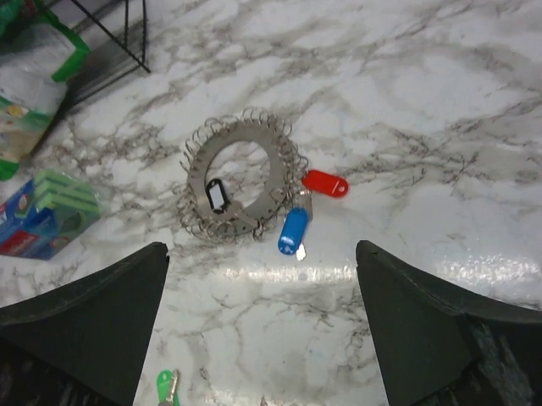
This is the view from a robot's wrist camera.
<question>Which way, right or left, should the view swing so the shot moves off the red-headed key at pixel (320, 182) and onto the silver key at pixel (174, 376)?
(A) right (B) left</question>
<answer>(B)</answer>
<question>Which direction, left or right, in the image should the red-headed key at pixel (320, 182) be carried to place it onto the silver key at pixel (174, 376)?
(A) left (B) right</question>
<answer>(A)</answer>
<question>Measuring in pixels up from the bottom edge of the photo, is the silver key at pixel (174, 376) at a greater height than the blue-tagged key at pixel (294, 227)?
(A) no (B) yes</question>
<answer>(A)</answer>
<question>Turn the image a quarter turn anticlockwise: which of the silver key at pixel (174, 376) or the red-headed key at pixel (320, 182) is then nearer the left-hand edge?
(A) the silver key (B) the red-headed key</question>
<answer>(B)</answer>
